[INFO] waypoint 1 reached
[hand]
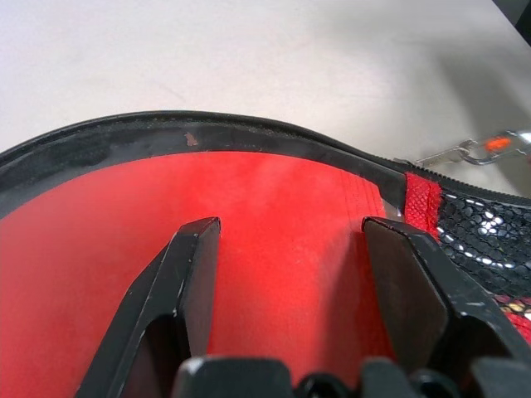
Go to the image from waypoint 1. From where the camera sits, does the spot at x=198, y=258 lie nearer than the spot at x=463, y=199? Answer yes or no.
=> yes
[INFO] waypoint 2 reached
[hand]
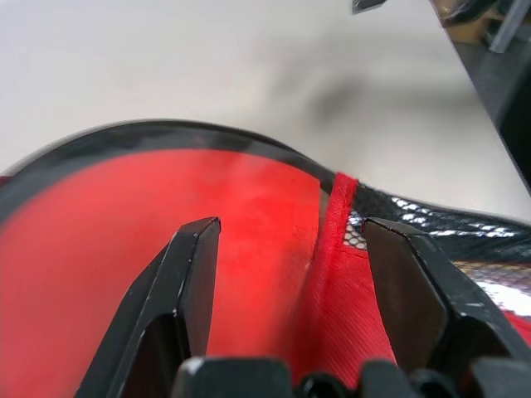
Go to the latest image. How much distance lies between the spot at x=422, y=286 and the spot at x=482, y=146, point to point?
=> Straight line: 20.6 cm.
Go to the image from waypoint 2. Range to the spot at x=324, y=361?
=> About 11.1 cm.
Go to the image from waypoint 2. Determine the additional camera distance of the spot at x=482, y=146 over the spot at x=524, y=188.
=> 3.1 cm.
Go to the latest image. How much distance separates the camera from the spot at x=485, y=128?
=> Its depth is about 24.2 cm.
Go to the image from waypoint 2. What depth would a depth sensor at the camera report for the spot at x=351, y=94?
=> Looks like 26.0 cm.
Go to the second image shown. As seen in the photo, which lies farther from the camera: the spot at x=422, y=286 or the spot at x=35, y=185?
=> It would be the spot at x=35, y=185.
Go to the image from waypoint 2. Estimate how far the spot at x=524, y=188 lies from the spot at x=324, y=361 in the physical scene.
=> Estimated: 17.2 cm.
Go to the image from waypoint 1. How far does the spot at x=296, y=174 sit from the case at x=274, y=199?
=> The distance is about 1.4 cm.
